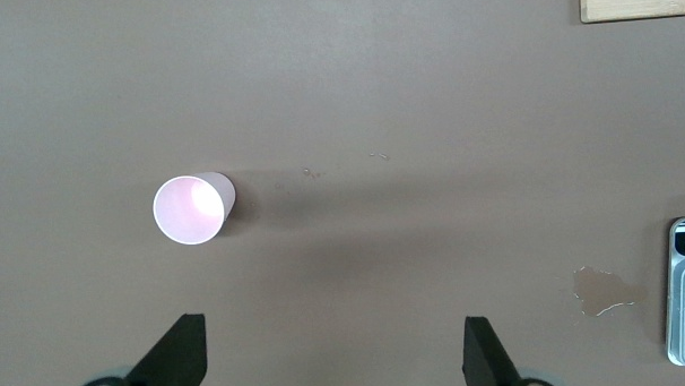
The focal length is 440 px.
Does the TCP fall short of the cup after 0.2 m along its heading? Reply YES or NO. YES.
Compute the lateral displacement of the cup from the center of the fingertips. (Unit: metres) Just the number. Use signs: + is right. -0.199
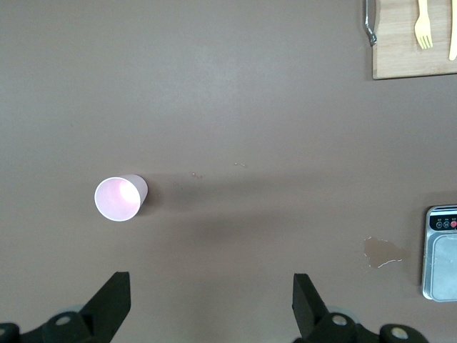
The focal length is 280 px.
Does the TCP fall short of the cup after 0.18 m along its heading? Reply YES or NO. YES.
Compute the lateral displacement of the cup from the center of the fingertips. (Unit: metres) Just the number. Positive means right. -0.198
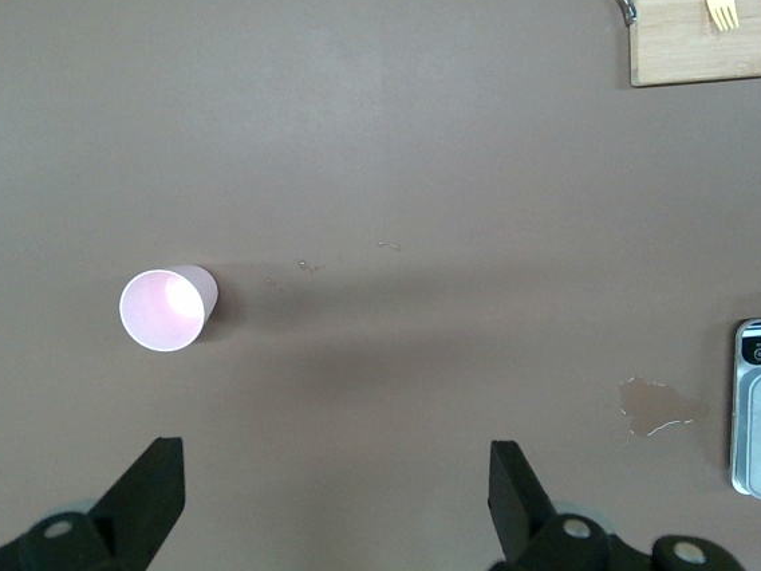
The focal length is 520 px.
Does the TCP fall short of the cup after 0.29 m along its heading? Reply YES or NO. YES.
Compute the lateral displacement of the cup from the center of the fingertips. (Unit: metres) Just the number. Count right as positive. -0.199
